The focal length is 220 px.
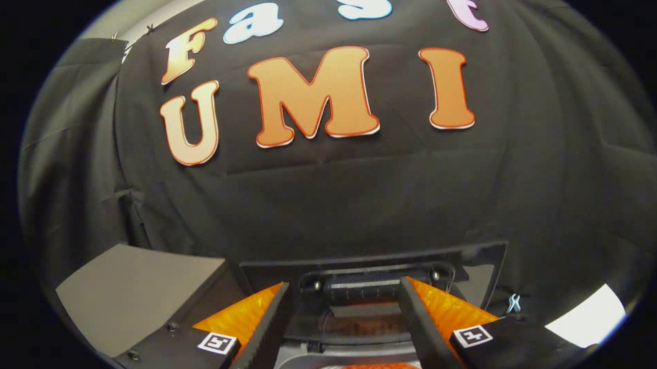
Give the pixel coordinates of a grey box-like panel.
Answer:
(131, 290)

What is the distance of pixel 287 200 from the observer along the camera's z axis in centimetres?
69.9

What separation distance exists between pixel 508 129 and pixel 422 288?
782 mm

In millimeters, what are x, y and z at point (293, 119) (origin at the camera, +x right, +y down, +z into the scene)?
(-107, -225, 636)

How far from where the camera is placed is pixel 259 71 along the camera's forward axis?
605 mm

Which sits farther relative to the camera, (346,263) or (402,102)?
(402,102)

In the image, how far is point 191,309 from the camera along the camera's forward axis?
201mm

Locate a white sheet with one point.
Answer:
(588,321)

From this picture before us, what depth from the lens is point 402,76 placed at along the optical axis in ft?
1.874

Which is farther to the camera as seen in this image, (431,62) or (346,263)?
(431,62)

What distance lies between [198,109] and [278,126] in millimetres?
336

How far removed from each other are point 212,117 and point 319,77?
387 mm

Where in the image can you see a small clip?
[514,302]

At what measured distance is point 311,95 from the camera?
0.611m

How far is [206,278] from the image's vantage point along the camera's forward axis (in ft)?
0.831

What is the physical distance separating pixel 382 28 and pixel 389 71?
204mm

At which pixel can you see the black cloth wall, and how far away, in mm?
[344, 200], 680 mm

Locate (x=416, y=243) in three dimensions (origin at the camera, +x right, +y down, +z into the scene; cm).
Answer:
(29.8, 23.1, 68.8)

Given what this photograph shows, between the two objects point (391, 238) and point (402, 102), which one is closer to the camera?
point (402, 102)

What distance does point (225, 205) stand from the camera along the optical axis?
73.0 centimetres

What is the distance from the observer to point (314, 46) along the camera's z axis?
573 mm
